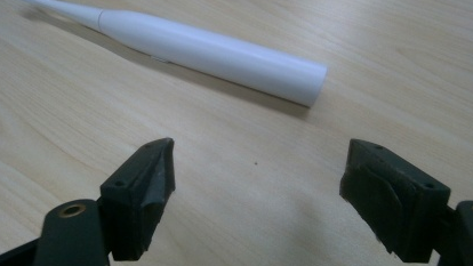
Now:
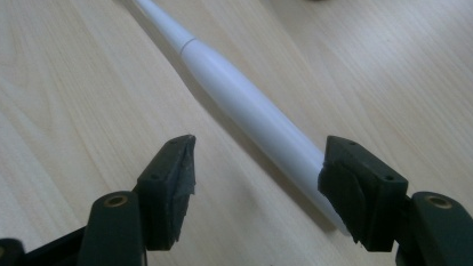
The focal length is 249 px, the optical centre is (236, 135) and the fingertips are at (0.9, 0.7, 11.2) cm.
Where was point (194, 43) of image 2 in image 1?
[106, 13]
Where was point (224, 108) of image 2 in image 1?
[165, 55]
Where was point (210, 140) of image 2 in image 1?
[169, 94]
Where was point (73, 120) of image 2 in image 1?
[24, 118]
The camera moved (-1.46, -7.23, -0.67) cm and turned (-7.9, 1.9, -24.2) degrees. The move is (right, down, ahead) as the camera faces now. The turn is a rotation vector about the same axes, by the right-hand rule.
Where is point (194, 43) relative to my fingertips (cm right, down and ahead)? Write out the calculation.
In image 1: (106, 13)
Lens distortion: small
With the camera's turn undone = (106, 13) rotated by (7.9, -1.9, 24.2) degrees = (159, -86)
Shift in y = -86 - 43 = -129 px
Pixels from centre = -86 - 135 = -221 px
Depth = (focal length · move down - pixels from centre · move ahead) / shift = (249 · (-7.23) - (-221) · (-0.67)) / (-129) = (-1800.27 - 148.07) / (-129) = -1948.34 / (-129) = 15.1 cm
Right of the camera = (x - centre x) · depth / focal length = (194 - 236) · 15.1 / 249 = -2.5 cm
Down from the camera = (y - centre y) · depth / focal length = (43 - 135) · 15.1 / 249 = -5.6 cm
From the fingertips = (right, down, depth) - fingertips = (-2.5, -5.6, 15.1) - (0.9, 0.7, 11.2) = (-3.4, -6.3, 3.9) cm
Would closing now pinch that exact spot? no
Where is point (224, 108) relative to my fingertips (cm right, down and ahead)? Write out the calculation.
In image 1: (165, 55)
Lens distortion: small
With the camera's turn undone = (165, 55) rotated by (7.9, -1.9, 24.2) degrees = (201, -11)
Shift in y = -11 - 108 = -119 px
Pixels from centre = -11 - 135 = -146 px
Depth = (focal length · move down - pixels from centre · move ahead) / shift = (249 · (-7.23) - (-146) · (-0.67)) / (-119) = (-1800.27 - 97.82) / (-119) = -1898.09 / (-119) = 16.0 cm
Right of the camera = (x - centre x) · depth / focal length = (224 - 236) · 16.0 / 249 = -0.8 cm
Down from the camera = (y - centre y) · depth / focal length = (108 - 135) · 16.0 / 249 = -1.7 cm
From the fingertips = (right, down, depth) - fingertips = (-0.8, -1.7, 16.0) - (0.9, 0.7, 11.2) = (-1.7, -2.4, 4.8) cm
Would closing now pinch that exact spot? no
